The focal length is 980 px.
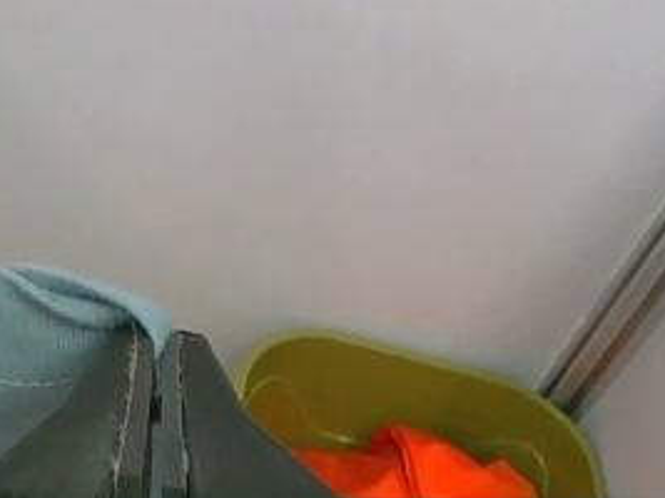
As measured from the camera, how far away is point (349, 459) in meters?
0.789

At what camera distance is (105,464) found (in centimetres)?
8.8

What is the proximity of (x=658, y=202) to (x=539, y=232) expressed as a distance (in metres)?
0.080

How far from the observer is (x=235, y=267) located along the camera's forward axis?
0.744 m

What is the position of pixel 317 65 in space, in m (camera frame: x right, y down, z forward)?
(-0.011, -0.118, 0.635)

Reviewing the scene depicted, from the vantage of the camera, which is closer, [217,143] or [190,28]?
[190,28]

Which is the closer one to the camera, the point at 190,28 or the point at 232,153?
the point at 190,28

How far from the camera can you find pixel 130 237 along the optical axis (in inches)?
28.56

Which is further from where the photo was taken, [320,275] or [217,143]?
[320,275]

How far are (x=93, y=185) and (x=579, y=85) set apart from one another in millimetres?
336

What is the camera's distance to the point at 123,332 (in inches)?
5.33

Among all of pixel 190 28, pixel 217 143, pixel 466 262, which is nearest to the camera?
pixel 190 28

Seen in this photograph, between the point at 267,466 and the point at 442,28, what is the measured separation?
0.558m

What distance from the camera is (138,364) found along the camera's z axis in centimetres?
12.1

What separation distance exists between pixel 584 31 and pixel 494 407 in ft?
1.035

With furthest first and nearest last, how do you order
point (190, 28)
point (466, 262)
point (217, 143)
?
point (466, 262) → point (217, 143) → point (190, 28)

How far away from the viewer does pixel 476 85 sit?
64.7 centimetres

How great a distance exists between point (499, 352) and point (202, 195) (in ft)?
0.894

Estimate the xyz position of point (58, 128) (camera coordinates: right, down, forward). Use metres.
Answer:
(-0.192, -0.085, 0.663)

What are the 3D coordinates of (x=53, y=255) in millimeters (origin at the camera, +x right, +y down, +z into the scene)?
(-216, 5, 736)

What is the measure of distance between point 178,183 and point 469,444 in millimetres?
328

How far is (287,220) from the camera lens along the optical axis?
0.716 metres

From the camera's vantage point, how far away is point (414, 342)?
2.607 feet
